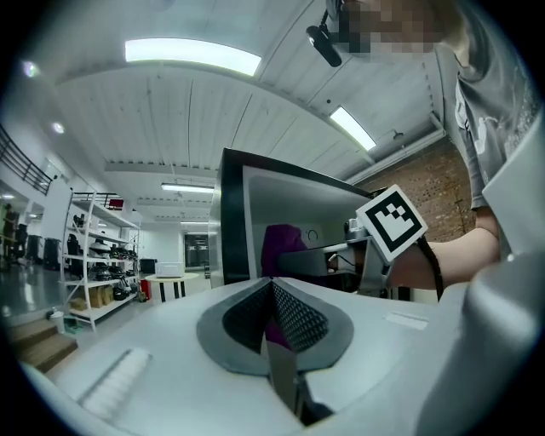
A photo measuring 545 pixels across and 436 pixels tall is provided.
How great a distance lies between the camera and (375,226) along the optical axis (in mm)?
111

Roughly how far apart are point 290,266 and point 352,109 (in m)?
2.334

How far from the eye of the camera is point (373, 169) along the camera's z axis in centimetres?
248.2

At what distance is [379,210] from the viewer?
0.113 m

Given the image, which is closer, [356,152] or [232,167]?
[232,167]

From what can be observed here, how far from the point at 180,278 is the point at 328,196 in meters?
2.404

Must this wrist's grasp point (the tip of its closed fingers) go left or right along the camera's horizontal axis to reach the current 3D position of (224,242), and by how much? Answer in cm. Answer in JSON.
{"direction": "left", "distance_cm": 4.8}

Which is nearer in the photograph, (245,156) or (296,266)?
(245,156)

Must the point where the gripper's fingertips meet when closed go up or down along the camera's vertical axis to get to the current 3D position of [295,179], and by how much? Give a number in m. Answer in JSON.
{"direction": "up", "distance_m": 0.103}

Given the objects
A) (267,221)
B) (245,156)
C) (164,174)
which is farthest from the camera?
(164,174)

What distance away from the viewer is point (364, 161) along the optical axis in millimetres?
2676

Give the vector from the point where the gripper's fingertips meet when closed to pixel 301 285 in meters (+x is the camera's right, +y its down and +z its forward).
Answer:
(0.014, -0.001, -0.022)

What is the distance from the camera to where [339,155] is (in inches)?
98.78

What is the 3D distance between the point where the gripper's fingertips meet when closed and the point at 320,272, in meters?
0.058

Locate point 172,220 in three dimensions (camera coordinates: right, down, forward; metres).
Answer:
(-3.534, 0.177, 3.879)

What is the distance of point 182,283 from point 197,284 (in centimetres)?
250.7

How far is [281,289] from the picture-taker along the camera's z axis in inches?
3.46

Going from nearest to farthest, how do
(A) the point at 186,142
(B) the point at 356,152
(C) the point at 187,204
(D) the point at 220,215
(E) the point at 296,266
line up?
(D) the point at 220,215 → (E) the point at 296,266 → (A) the point at 186,142 → (B) the point at 356,152 → (C) the point at 187,204

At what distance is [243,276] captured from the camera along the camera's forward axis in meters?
0.101

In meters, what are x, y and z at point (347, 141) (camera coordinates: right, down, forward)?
(1.298, -1.298, 1.882)

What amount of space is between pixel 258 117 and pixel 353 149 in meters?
1.861

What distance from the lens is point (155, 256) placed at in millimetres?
3411

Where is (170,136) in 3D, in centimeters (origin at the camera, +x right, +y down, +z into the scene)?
(-159.0, -124.2, 150.7)

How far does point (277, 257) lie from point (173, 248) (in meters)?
5.136

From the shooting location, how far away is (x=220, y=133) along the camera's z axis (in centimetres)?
171.2

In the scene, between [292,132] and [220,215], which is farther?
[292,132]

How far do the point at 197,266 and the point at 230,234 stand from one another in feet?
15.855
